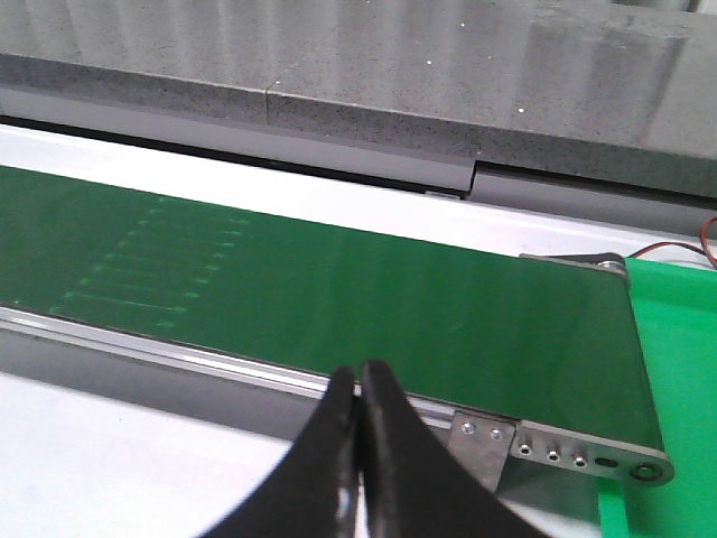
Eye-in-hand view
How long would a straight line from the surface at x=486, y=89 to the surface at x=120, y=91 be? 412 millimetres
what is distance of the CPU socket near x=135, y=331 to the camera I don't see the CPU socket anywhere in the frame.
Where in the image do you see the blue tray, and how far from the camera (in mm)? I can't spot any blue tray.
